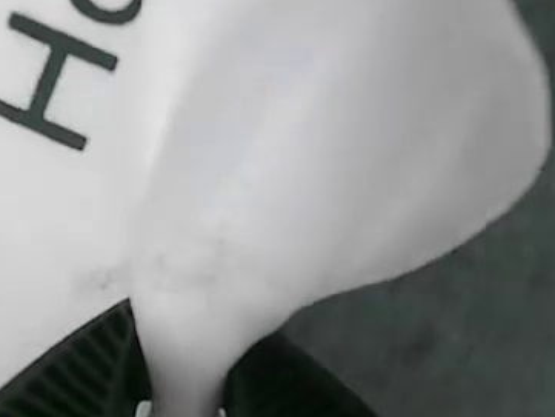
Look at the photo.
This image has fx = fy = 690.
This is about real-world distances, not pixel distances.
Distance from the point at 472,285 to the point at 40,254? 10.6 cm.
What's the z-distance of the point at 472,285 from the camera? 17.9 cm.
Depth reading at the point at 325,348? 17.4 cm.
What is the distance between the camera and the point at 377,396? 18.4 cm.
